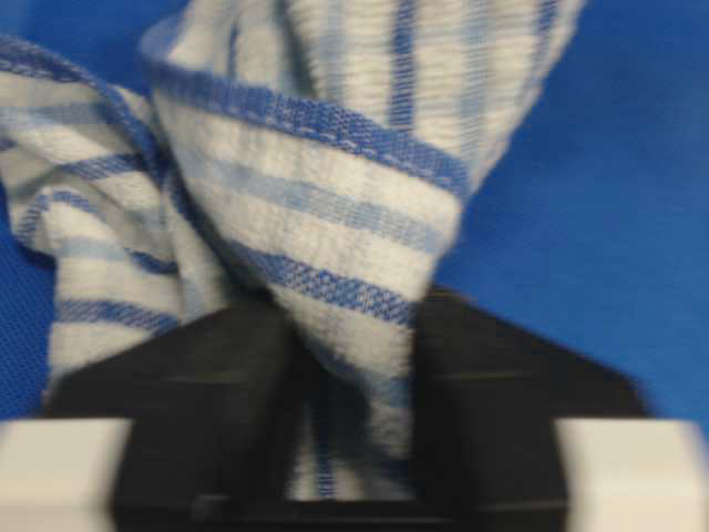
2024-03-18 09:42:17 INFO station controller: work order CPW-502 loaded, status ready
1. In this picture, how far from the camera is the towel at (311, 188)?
Around 11.3cm
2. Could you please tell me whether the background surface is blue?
Yes, it is blue.
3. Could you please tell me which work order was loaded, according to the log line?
CPW-502
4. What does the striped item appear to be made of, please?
Woven fabric, possibly cotton
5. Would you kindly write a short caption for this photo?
A black gripper holds a striped cloth above a blue surface.
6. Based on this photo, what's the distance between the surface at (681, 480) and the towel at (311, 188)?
Around 6.7cm
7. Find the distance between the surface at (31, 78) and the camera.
Around 14.1cm
